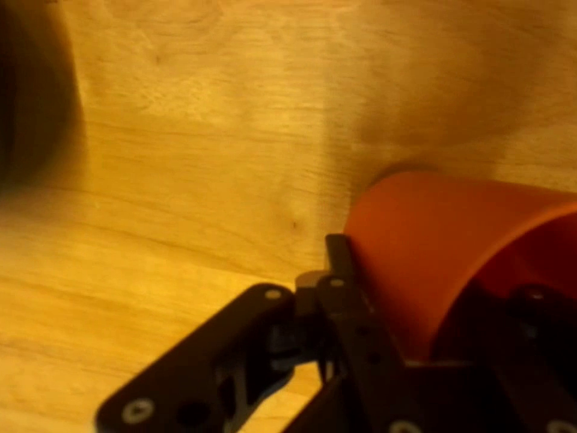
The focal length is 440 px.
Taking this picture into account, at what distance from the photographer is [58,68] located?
202 mm

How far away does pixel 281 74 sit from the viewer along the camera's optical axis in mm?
180

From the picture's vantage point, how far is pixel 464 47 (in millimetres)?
160

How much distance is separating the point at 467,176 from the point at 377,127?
4.2 centimetres

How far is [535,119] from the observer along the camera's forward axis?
16.5 cm

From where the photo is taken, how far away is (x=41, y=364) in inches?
11.99

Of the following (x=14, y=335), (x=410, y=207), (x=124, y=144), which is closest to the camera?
(x=410, y=207)

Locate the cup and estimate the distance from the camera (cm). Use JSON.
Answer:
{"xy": [419, 223], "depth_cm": 12.9}

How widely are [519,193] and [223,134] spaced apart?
0.125 metres

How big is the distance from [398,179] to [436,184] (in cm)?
2.4

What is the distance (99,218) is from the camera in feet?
0.773

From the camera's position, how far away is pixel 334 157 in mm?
190

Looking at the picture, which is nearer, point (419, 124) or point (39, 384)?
point (419, 124)

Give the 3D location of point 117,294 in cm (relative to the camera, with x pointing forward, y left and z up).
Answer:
(25.8, 9.9, -4.6)

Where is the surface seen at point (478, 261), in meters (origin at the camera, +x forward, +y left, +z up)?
(0.101, -0.044, -0.010)

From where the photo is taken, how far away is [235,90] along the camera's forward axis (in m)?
0.188

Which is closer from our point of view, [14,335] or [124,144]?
[124,144]
